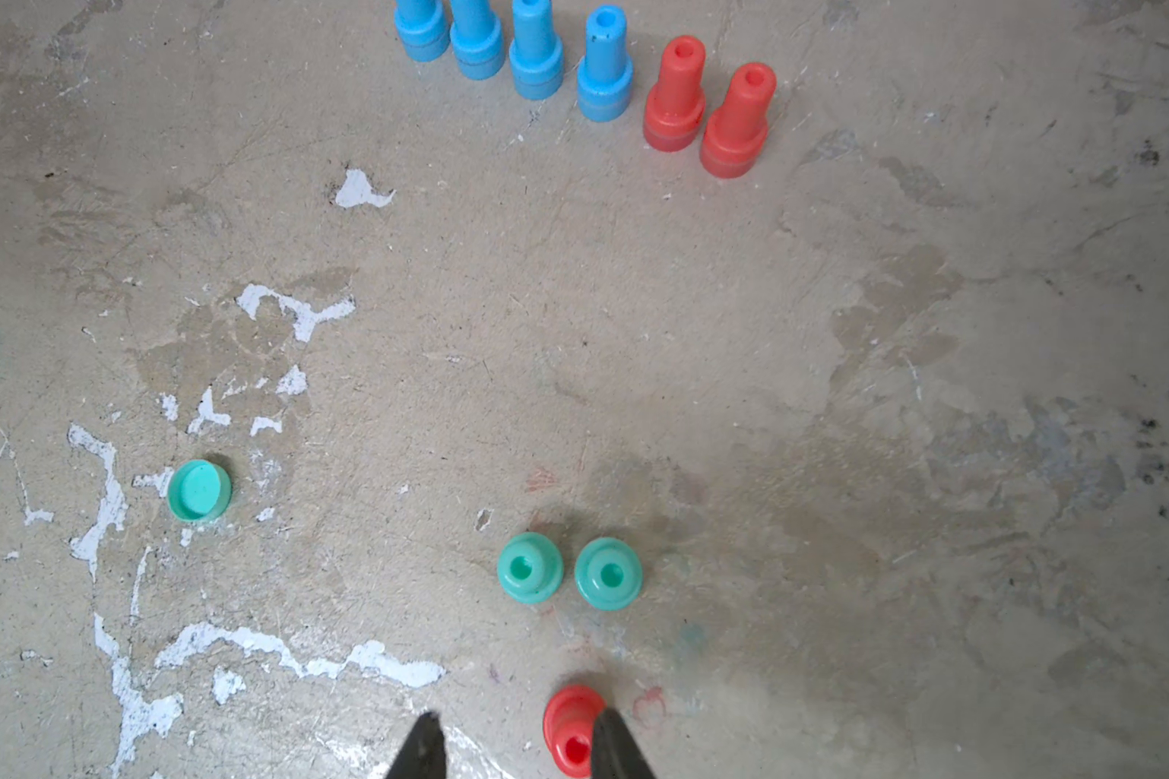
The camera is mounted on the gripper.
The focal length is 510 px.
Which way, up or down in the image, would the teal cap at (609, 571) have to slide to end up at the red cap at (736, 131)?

Up.

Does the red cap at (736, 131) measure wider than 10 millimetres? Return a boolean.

True

